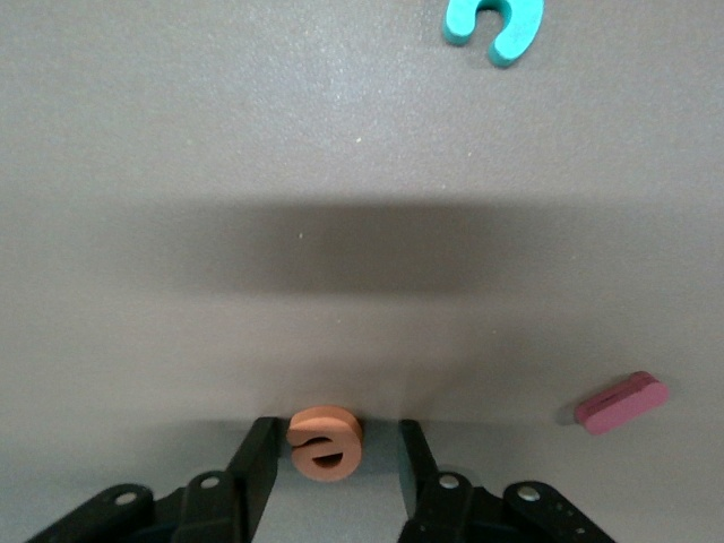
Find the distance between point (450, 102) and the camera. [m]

0.126 m, roughly.

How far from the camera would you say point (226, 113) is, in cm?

12.8 cm.

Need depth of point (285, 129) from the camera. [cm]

Maybe 12.9 cm.

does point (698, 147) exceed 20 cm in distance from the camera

No.

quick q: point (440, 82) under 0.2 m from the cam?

Yes.

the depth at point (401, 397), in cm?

15.0 cm or so.

